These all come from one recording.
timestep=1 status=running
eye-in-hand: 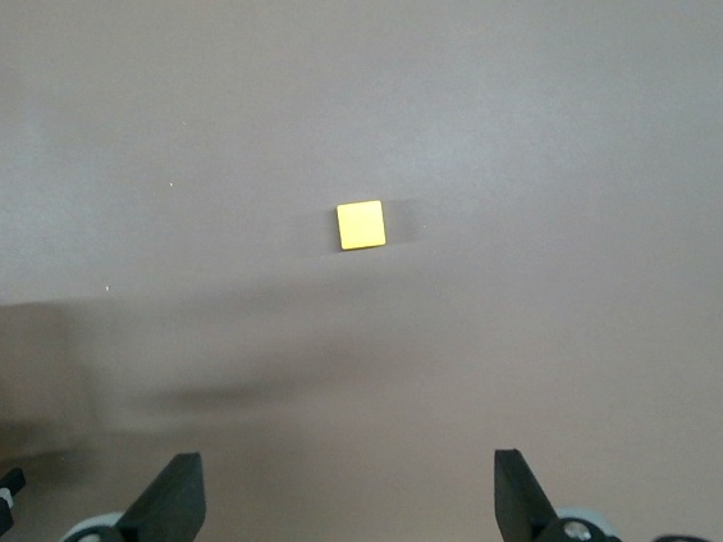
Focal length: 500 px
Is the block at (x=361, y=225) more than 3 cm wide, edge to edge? Yes
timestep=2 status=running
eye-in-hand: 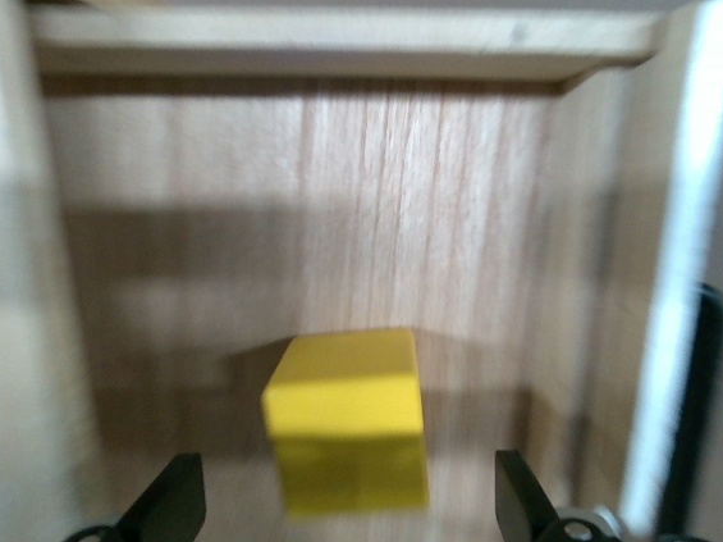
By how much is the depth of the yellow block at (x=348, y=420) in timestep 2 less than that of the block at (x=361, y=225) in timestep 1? 42.7 cm
